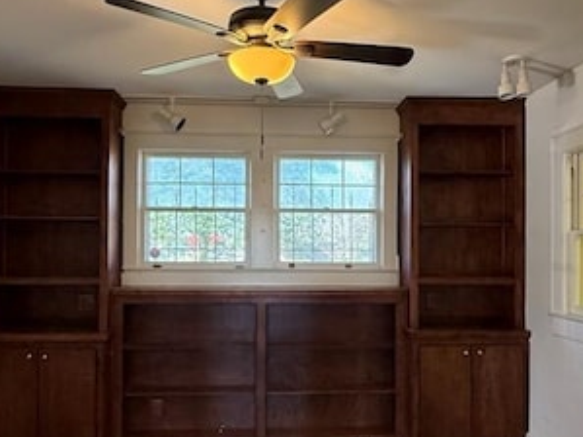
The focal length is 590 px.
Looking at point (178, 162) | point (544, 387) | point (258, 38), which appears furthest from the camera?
point (178, 162)

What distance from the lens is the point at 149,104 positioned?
439 cm

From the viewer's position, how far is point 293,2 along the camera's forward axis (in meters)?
2.03

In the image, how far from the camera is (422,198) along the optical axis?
447 centimetres

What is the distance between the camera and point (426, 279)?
416 centimetres

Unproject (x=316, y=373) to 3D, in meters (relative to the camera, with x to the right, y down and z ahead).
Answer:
(0.19, 1.16, 4.33)

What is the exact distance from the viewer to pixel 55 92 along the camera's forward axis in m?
4.05

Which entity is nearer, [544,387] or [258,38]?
[258,38]

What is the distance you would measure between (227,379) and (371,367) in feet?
3.54

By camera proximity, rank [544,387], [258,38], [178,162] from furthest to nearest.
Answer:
[178,162], [544,387], [258,38]

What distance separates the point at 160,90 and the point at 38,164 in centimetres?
108

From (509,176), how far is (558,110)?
680 millimetres

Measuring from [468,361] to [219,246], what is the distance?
1.97 metres

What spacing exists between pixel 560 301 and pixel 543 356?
454mm

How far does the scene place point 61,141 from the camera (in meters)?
4.37

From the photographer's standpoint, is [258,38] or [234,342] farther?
[234,342]

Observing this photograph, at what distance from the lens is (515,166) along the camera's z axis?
4216 mm

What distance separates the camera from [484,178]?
4.46 m

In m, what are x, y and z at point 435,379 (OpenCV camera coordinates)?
(1.00, 1.13, 4.03)

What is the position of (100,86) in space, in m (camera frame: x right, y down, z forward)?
(-1.28, -0.87, 4.01)

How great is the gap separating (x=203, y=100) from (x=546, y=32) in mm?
2379

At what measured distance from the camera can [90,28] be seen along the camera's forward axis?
2.93m

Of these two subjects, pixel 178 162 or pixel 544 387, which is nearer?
pixel 544 387
